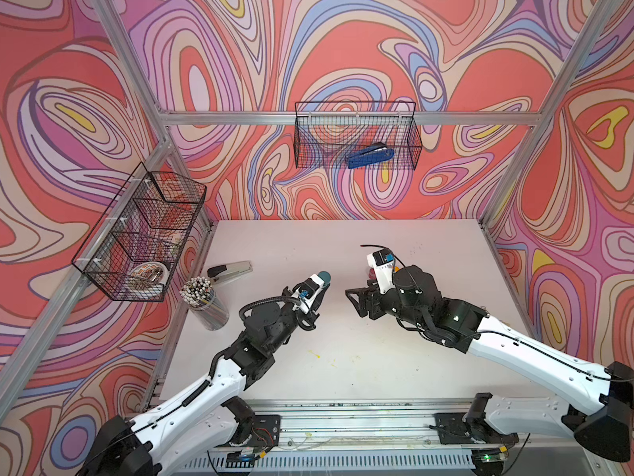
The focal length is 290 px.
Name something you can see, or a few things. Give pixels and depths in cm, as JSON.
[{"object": "grey stapler", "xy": [236, 269], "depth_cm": 104.9}]
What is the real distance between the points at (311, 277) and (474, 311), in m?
0.318
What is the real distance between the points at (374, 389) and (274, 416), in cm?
28.0
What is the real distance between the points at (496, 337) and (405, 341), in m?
0.457
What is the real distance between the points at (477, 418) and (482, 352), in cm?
27.4
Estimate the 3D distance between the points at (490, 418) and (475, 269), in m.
0.568
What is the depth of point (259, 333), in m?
0.540
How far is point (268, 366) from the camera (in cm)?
58.9
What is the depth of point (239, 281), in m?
1.051
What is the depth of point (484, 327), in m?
0.493
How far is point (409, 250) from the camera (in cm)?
113.2
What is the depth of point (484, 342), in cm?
47.7
